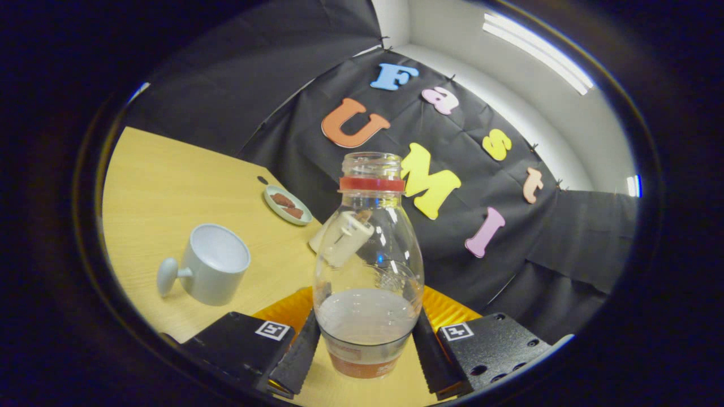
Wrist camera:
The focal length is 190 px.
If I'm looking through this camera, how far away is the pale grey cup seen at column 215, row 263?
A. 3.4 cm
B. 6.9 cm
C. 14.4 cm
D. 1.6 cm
C. 14.4 cm

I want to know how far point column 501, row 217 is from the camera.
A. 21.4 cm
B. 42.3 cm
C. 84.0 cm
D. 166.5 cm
C. 84.0 cm

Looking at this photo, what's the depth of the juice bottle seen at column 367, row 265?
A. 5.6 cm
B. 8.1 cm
B. 8.1 cm

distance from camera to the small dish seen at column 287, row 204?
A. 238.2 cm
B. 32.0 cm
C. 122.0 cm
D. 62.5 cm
D. 62.5 cm

